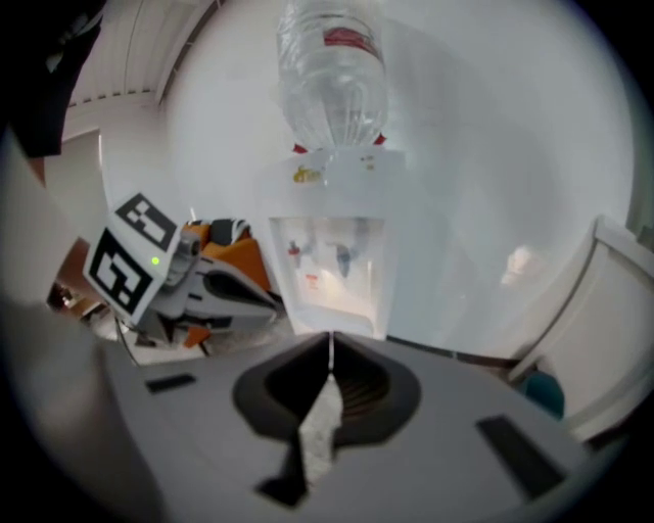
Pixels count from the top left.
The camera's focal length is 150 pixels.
distant one of the spot at pixel (276, 141), the spot at pixel (246, 202):
spot at pixel (246, 202)
depth to the spot at pixel (238, 200) (metres):
0.848
the spot at pixel (462, 310) distance from the spot at pixel (224, 137) (metres):
1.513
measured distance the spot at pixel (461, 221) to the spot at pixel (276, 141) (metres):
0.758
